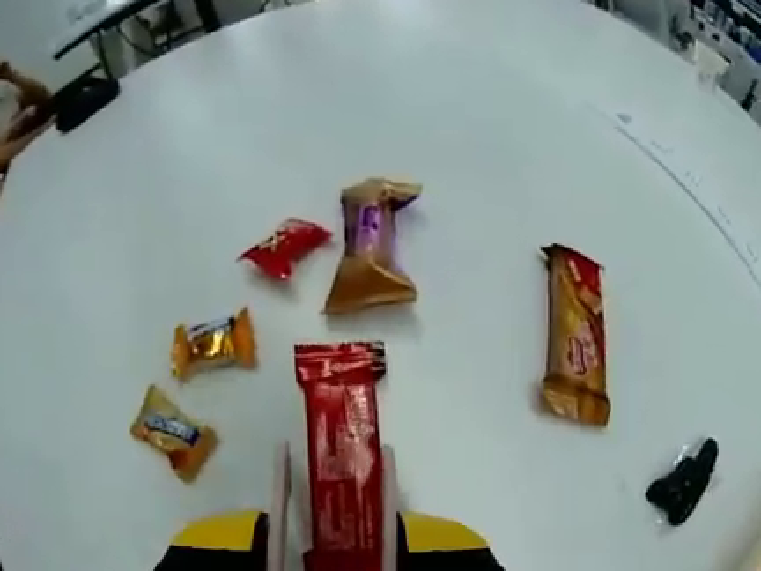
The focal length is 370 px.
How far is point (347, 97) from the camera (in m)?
0.247
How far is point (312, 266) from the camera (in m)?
0.184
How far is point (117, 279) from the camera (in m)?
0.204
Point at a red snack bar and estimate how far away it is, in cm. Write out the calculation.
Location: (337, 372)
Edge pixels: (309, 459), (381, 459)
Span in the image = 381 - 309 = 72 px
Real span ≈ 2.7 cm
Depth = focal length × real span / span in the image = 370 × 2.7 / 72 = 13.9 cm
